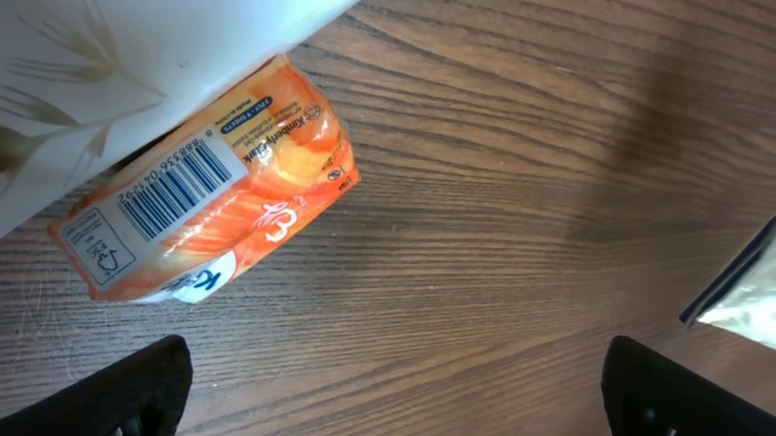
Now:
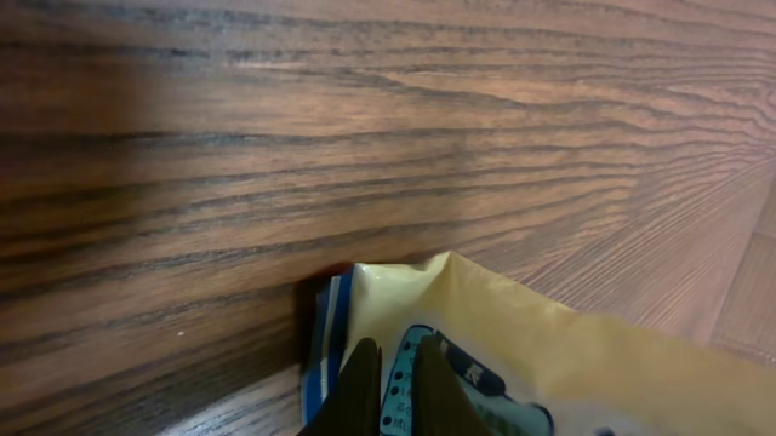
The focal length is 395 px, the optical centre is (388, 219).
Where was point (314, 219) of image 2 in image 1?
[554, 136]
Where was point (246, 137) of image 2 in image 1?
[548, 94]
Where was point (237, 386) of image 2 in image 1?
[504, 198]
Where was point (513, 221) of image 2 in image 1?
[632, 178]
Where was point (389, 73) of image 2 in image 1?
[600, 82]
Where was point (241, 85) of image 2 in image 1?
[554, 75]
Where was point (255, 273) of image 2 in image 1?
[529, 150]
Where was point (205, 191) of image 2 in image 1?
[529, 111]
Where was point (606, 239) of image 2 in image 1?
[689, 223]
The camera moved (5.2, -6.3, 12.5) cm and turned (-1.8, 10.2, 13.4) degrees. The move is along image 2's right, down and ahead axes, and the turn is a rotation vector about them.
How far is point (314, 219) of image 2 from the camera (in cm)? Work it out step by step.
Match in image 1: (554, 136)
Lens distortion: small
Corrected for the turn = (554, 136) rotated by (1.8, -10.2, -13.4) degrees = (454, 101)
Shift in x = 454 - 314 = 140 px
Pixels from centre = 454 - 388 = 66 px
Depth = (focal length * move right - pixels from centre * move ahead) / shift = (395 * 5.2 - 66 * 12.5) / 140 = (2054 - 825) / 140 = 1229 / 140 = 8.8 cm
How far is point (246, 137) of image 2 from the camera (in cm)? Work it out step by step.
Match in image 1: (548, 94)
Lens distortion: small
Corrected for the turn = (548, 94) rotated by (1.8, -10.2, -13.4) degrees = (440, 62)
Shift in x = 440 - 246 = 194 px
Pixels from centre = 440 - 388 = 52 px
Depth = (focal length * move right - pixels from centre * move ahead) / shift = (395 * 5.2 - 52 * 12.5) / 194 = (2054 - 650) / 194 = 1404 / 194 = 7.2 cm
